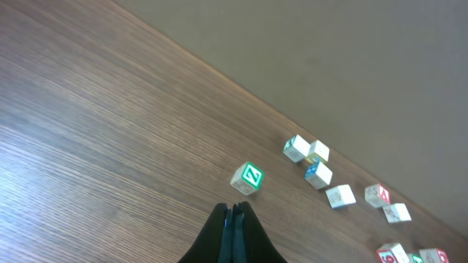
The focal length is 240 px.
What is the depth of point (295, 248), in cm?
33.0
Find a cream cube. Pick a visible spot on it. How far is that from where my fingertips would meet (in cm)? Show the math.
Where the fingertips would meet: at (232, 215), depth ~ 9.5 cm
Cream cube: at (340, 196), depth ~ 38.7 cm
Forward = object depth - fingertip depth = 38.7 - 9.5 = 29.2 cm
Right of the fingertips ~ 17.4 cm
Down from the fingertips ~ 7.1 cm
Total distance = sqrt(forward**2 + right**2 + down**2) = sqrt(29.2**2 + 17.4**2 + 7.1**2) = 34.7 cm
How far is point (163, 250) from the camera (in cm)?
25.2
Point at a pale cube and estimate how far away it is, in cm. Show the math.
Position in the image: (247, 178)
Edge pixels: (239, 191), (257, 167)
Apparent span = sqrt((257 - 239)**2 + (191 - 167)**2) = 30 px
Actual span ~ 4.1 cm
Distance from the camera = focal length * actual span / apparent span = 240 * 4.1 / 30 = 32.8 cm
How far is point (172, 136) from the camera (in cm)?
32.6
